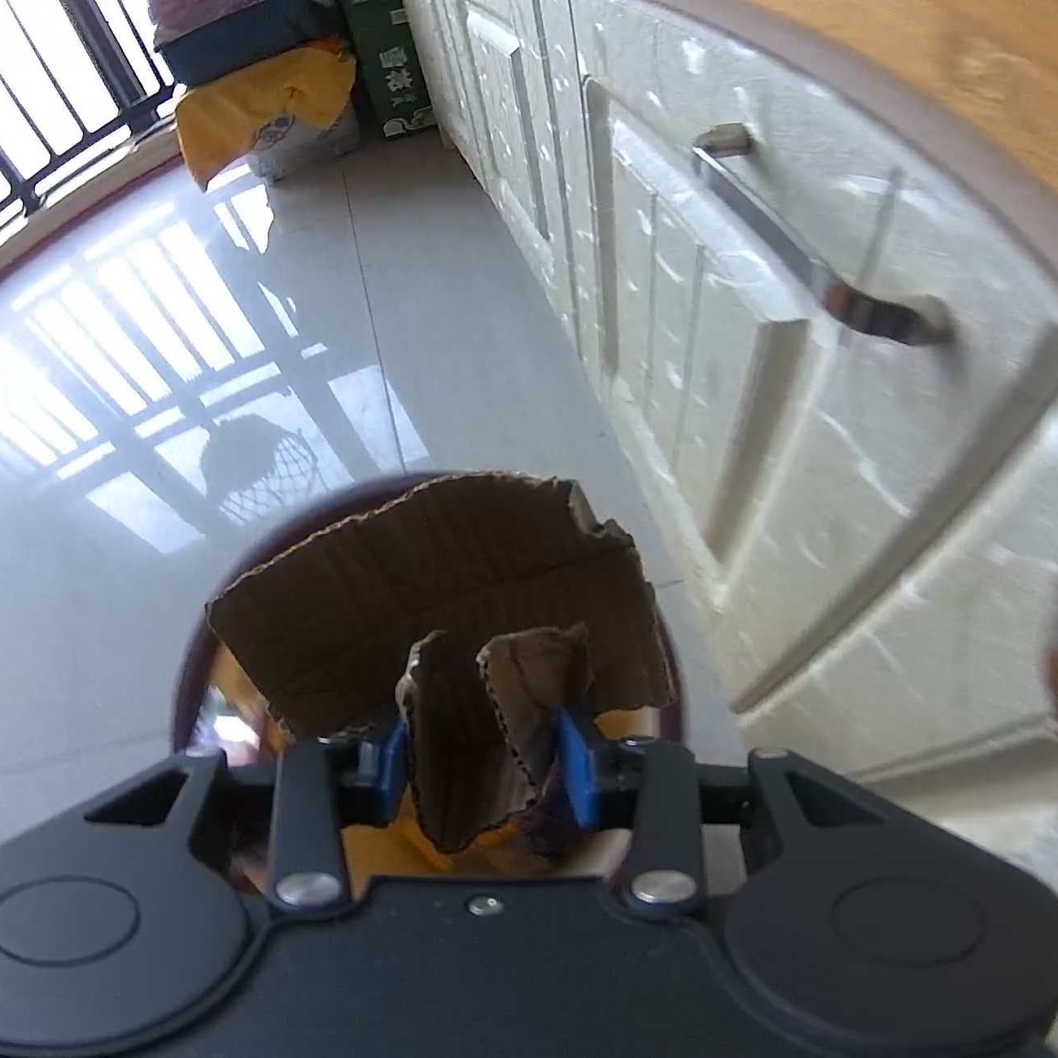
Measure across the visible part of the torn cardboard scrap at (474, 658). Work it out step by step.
Physical size ≈ 7.1 cm
Endpoints: (372, 512), (549, 765)
Size in pixels = √((549 - 372)² + (765 - 512)²) = 309 px
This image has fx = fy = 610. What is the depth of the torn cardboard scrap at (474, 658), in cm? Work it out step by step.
Depth = focal length · physical size / size in pixels = 610 · 7.1 / 309 = 14.0 cm
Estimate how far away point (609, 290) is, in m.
0.380
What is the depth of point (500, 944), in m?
0.050
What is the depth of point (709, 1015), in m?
0.038
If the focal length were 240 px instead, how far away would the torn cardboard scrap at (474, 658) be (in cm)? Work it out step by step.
Depth = focal length · physical size / size in pixels = 240 · 7.1 / 309 = 5.5 cm
